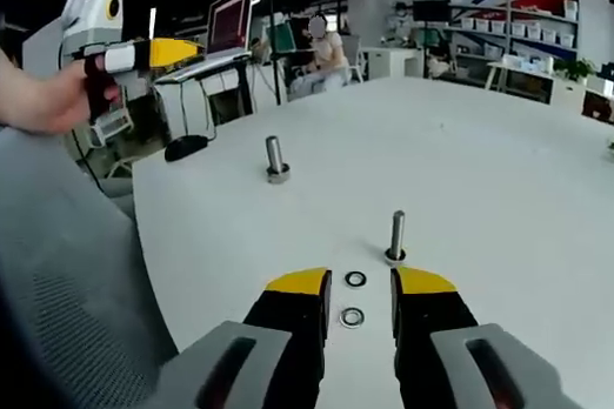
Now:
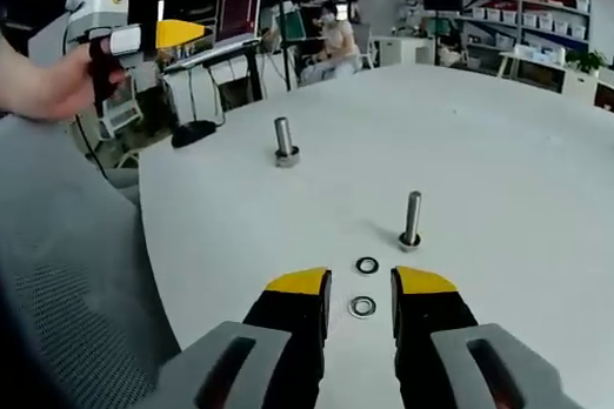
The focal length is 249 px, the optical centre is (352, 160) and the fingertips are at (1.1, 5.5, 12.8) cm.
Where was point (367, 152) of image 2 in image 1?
[355, 168]
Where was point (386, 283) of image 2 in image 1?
[374, 295]
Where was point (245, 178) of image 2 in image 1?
[237, 193]
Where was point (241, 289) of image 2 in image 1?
[235, 299]
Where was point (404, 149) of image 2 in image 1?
[391, 166]
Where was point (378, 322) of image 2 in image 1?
[368, 331]
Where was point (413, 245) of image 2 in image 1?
[398, 259]
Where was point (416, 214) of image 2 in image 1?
[401, 232]
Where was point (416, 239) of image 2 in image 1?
[402, 254]
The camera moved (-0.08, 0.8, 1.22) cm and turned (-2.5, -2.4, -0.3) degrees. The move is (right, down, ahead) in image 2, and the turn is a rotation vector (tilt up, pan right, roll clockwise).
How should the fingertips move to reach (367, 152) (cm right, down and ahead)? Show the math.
In image 1: (355, 168)
Lens distortion: small
Corrected for the turn = (355, 168) rotated by (2.5, 2.4, 0.3) degrees = (365, 157)
Shift in y = 157 - 152 = 5 px, too small to triangulate
Depth ≈ 37.1 cm
Right of the camera = (x - centre x) * depth / focal length = (367 - 352) * 37.1 / 249 = 2.2 cm
Down from the camera = (y - centre y) * depth / focal length = (152 - 160) * 37.1 / 249 = -1.2 cm
From the fingertips = (right, down, depth) - fingertips = (2.2, -1.2, 37.1) - (1.1, 5.5, 12.8) = (1.1, -6.7, 24.3) cm
If I closed now, would that point be between the fingertips? no
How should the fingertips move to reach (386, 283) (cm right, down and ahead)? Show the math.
In image 1: (374, 295)
Lens distortion: too large to triangulate
Depth ≈ 18.0 cm
Right of the camera ≈ 2.7 cm
Down from the camera ≈ 9.9 cm
From the fingertips = (right, down, depth) - fingertips = (2.7, 9.9, 18.0) - (1.1, 5.5, 12.8) = (1.6, 4.4, 5.2) cm
If I closed now, would that point be between the fingertips? no
